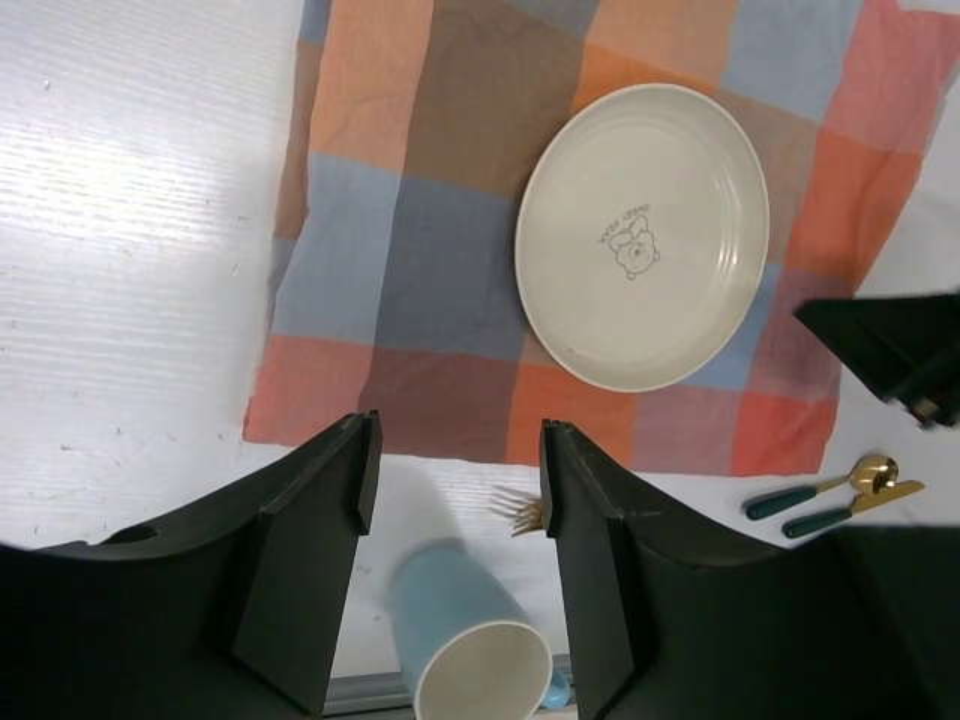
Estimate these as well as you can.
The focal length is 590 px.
Operator: How far ahead along the tool axis is the plate seen at (644, 239) from the TCP?
a) 125 millimetres
b) 473 millimetres
c) 921 millimetres
d) 243 millimetres
Robot: d)
Operator: Which side of the fingers is the plate seen at (644, 239) on, and how far over?
a) right 117 millimetres
b) left 117 millimetres
Robot: a)
